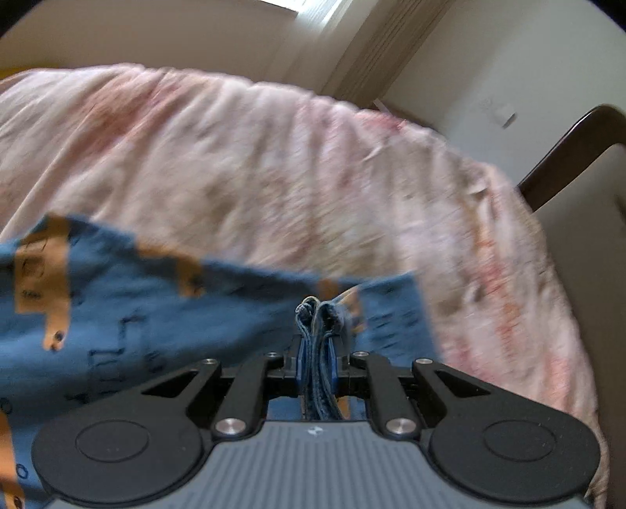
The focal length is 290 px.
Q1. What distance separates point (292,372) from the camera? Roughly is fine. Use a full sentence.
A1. In camera coordinates, point (292,372) has a depth of 92 mm.

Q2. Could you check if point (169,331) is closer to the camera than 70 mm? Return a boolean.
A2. false

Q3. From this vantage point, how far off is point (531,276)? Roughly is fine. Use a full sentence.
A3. The estimated depth of point (531,276) from the camera is 463 mm.

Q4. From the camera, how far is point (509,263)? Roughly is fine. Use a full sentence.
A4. The distance between the lens and point (509,263) is 413 mm.

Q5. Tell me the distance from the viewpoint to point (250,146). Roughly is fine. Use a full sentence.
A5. In this image, the depth of point (250,146) is roughly 246 mm.

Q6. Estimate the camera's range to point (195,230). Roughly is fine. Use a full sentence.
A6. In camera coordinates, point (195,230) has a depth of 190 mm.

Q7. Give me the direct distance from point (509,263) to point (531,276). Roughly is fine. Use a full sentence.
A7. Point (509,263) and point (531,276) sit about 115 mm from each other.

